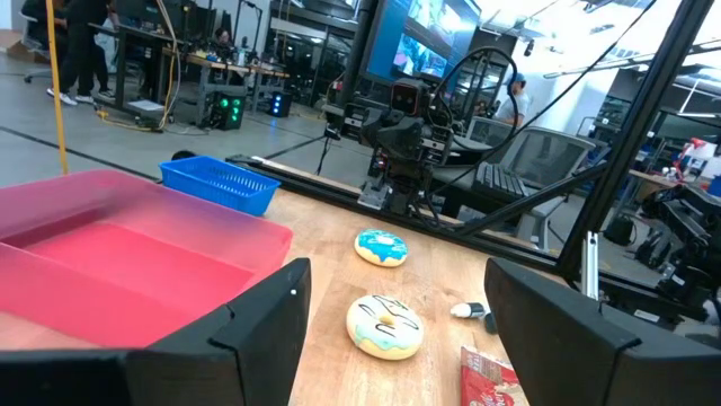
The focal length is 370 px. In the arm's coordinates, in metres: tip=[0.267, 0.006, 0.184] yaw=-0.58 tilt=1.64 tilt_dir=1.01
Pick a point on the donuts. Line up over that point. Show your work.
Donuts: pixel (384, 323)
Going straight down, the gripper lands: below the image
Error right in the image: about 0.056 m
Error up in the image: about 0.227 m
Image right, in the arm's axes = (cos(yaw), sin(yaw)) = (cos(-0.58), sin(-0.58)) = (0.836, -0.548)
Image up, in the arm's axes = (-sin(yaw), cos(yaw)) = (0.548, 0.836)
Move = error right * image right + error up * image up = 0.056 * (0.836, -0.548) + 0.227 * (0.548, 0.836) = (0.171, 0.159) m
Target = tip + move = (0.267, 0.006) + (0.171, 0.159) = (0.438, 0.165) m
Distance to move = sqrt(0.171^2 + 0.159^2) = 0.233 m
Lined up already (within 0.02 m)? 0.233 >= 0.02, so no
